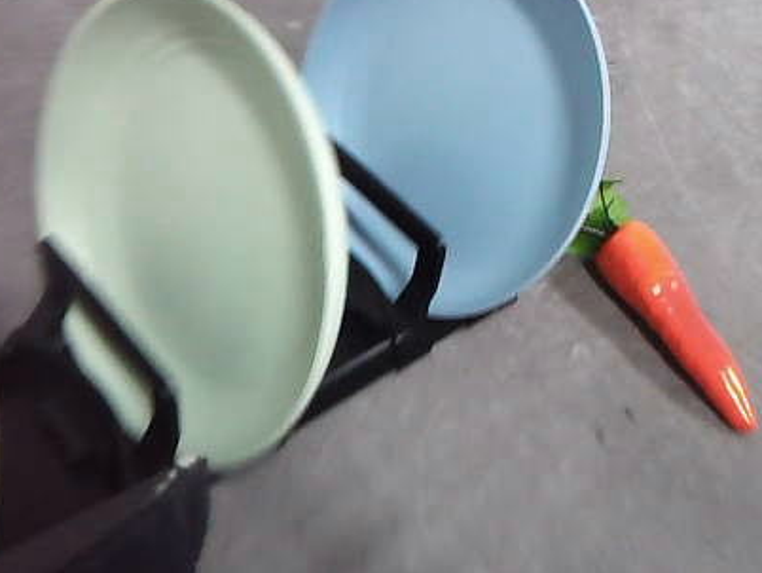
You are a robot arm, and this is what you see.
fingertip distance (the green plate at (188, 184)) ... 30 cm
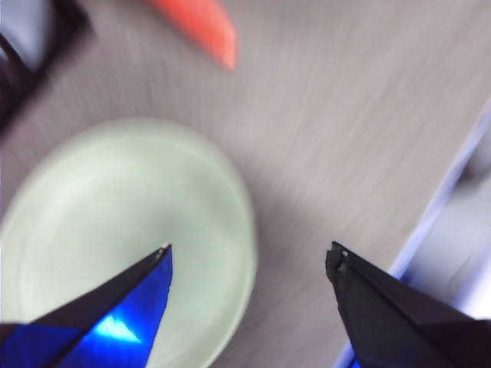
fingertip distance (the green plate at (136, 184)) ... 19 cm
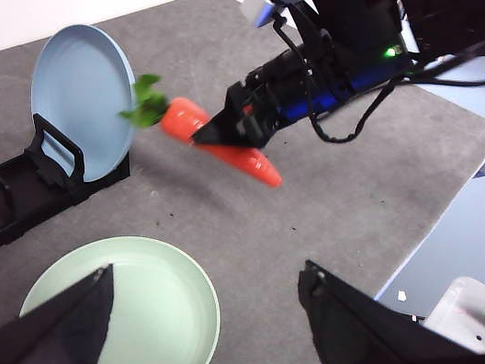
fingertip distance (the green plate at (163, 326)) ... 33 cm
